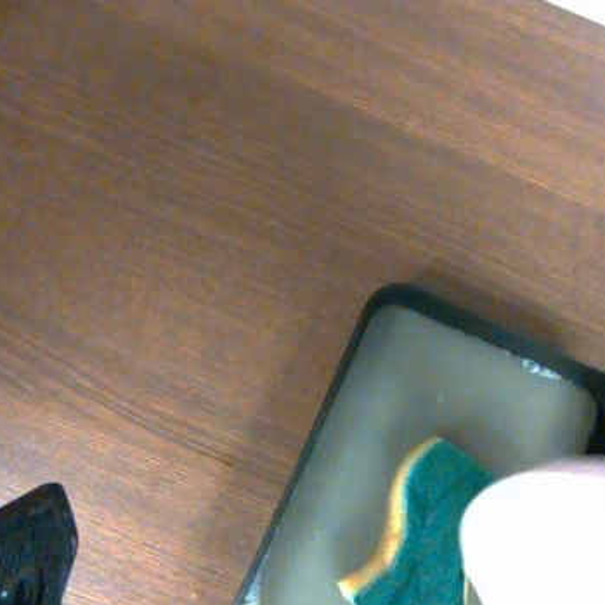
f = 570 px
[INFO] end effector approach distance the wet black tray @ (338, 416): 9 in.
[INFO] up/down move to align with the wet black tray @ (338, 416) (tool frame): 6 in down.
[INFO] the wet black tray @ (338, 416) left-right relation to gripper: Left.
